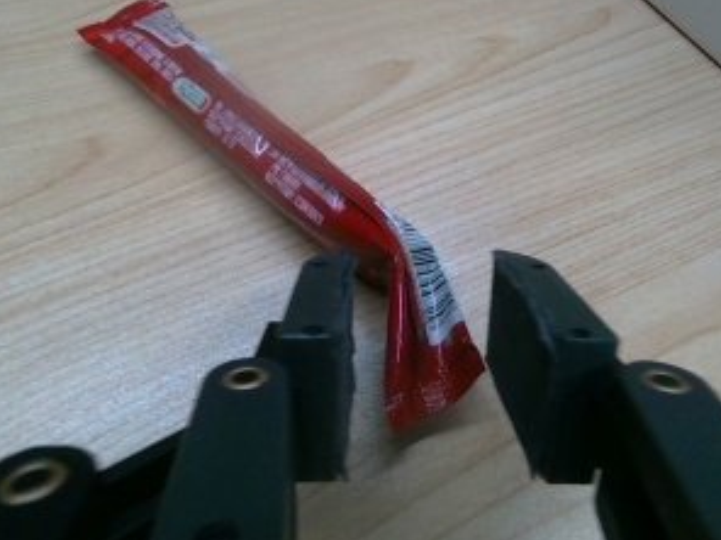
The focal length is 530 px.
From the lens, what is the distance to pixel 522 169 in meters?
0.15

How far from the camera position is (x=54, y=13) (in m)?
0.16

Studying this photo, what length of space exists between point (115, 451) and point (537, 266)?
0.281 feet

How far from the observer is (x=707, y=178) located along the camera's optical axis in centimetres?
15.0

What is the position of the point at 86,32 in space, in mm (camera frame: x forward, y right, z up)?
(149, -77, 67)

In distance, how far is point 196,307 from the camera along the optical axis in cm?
11.8

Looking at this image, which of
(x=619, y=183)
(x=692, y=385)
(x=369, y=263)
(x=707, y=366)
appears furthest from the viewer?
(x=619, y=183)

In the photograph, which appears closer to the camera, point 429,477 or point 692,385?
point 692,385

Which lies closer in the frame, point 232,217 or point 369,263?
point 369,263

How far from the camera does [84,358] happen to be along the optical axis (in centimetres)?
11.0

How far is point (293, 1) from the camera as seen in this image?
0.17m

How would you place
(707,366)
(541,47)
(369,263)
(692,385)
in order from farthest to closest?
(541,47) → (707,366) → (369,263) → (692,385)

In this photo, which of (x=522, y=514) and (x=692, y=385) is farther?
(x=522, y=514)

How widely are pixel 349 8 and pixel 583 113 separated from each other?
83 millimetres

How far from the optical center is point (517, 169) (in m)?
0.15

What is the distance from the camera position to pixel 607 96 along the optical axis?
164 mm

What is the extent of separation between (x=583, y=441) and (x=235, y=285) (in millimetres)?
79

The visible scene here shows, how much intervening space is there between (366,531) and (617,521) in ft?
0.16

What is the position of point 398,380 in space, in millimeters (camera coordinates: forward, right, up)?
(100, 7, -21)

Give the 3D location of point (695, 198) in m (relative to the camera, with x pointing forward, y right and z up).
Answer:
(0.146, 0.094, 0.020)

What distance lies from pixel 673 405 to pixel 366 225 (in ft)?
0.18

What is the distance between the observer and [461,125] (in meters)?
0.15

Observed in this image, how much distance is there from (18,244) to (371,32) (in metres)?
0.12
